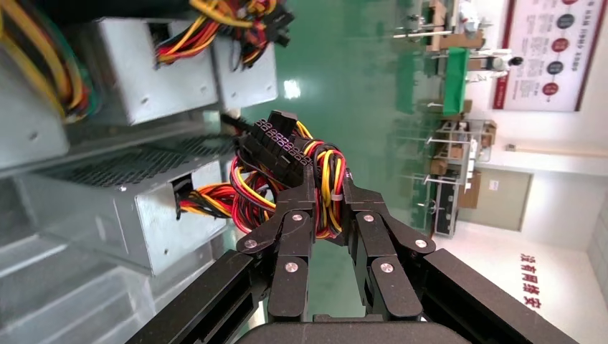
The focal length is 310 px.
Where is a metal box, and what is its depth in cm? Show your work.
Pixel: (148, 91)
Opposite edges: (133, 19), (158, 117)
Size in the image = √((158 − 133)² + (117 − 19)²) = 101 px
True size ≈ 6.4 cm
Depth = focal length × true size ÷ size in the image = 310 × 6.4 ÷ 101 = 19.6 cm
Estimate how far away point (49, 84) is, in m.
0.163
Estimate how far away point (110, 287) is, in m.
0.361
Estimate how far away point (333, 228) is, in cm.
15.0
